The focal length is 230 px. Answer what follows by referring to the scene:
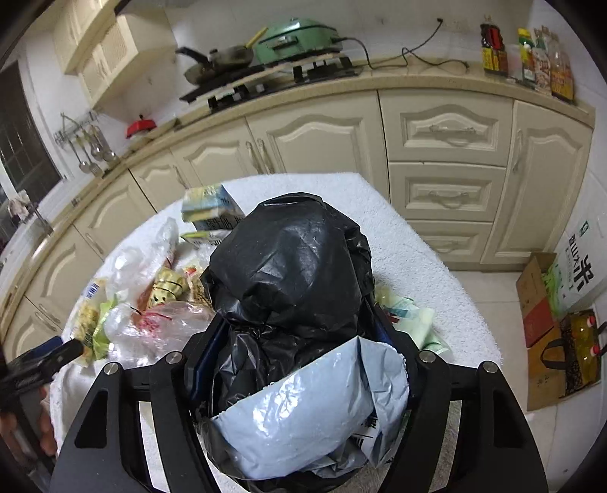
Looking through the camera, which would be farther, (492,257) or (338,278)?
(492,257)

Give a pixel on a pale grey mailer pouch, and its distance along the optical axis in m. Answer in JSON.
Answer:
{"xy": [315, 413], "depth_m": 0.053}

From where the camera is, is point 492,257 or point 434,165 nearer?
point 434,165

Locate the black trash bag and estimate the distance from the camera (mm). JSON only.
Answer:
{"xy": [292, 273], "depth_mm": 86}

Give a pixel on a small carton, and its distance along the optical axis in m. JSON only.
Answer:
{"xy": [211, 210], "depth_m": 0.199}

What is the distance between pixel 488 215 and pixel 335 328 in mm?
810

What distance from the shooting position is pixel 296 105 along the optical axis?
21.54 inches

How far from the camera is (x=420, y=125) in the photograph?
481 millimetres

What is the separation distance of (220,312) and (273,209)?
0.051m

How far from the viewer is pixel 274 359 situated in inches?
3.20

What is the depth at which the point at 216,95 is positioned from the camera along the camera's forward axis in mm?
802

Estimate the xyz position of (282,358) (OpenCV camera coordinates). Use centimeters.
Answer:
(-0.6, 4.1, 8.1)

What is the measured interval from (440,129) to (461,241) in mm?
431

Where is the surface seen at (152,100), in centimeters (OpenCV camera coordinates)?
(-99.8, -101.7, 112.7)

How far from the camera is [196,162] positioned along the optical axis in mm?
790

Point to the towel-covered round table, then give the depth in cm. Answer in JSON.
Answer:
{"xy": [429, 265], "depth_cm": 14.5}

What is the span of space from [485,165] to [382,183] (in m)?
0.338

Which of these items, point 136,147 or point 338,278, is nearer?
point 338,278

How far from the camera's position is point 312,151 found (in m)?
0.646

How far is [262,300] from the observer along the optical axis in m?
0.086

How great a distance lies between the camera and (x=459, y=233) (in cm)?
68.1
